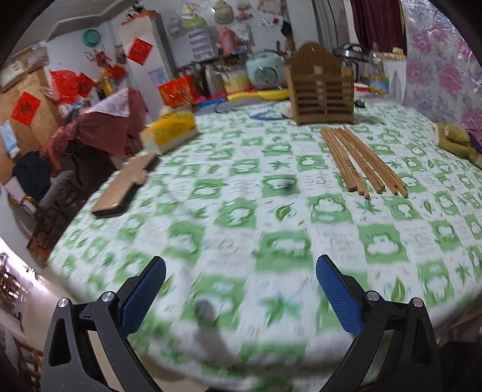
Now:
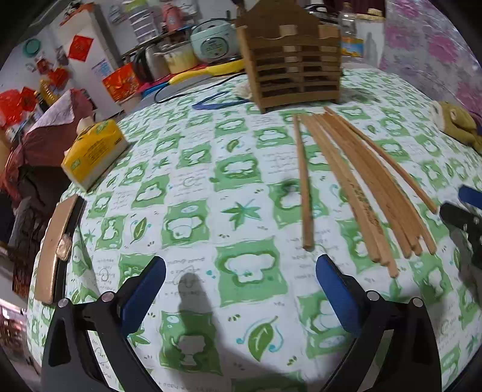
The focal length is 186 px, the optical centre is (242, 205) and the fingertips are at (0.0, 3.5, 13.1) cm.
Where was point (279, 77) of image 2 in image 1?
[311, 102]
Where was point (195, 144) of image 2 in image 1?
[252, 137]
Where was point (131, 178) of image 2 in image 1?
[204, 150]
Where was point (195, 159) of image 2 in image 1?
[253, 143]
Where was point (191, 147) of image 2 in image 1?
[249, 138]
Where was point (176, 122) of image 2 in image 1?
[237, 124]
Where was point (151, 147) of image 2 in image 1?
[218, 135]
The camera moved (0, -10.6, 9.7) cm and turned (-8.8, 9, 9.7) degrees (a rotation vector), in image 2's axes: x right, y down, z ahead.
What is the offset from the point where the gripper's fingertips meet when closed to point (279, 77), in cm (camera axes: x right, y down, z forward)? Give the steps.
In image 1: (311, 102)
Lens distortion: too large to triangulate
Estimated depth ≈ 21.0 cm
Right of the camera ≈ 5.2 cm
Down from the camera ≈ -17.9 cm
Offset = (right, down, depth) − fingertips = (5.2, -17.9, 21.0) − (0.0, 3.5, 13.1) = (5.2, -21.4, 7.9) cm
Between the fingers? no
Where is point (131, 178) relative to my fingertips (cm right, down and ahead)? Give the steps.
In image 1: (204, 150)
Lens distortion: large, but it has little effect on this depth
Corrected for the turn = (204, 150) rotated by (8.8, -9, -9.7) degrees = (157, 124)
Disparity in y = 124 − 178 = -54 px
Pixels from centre = 124 − 205 = -81 px
Depth = (focal length × move down − pixels from centre × move ahead) / disparity = (186 × (-10.6) − (-81) × 9.7) / (-54) = (-1971.6 − (-785.7)) / (-54) = -1185.9 / (-54) = 22.0 cm
Right of the camera ≈ -15.1 cm
Down from the camera ≈ -3.6 cm
Offset = (right, down, depth) − fingertips = (-15.1, -3.6, 22.0) − (0.0, 3.5, 13.1) = (-15.1, -7.1, 8.9) cm
Between the fingers? no
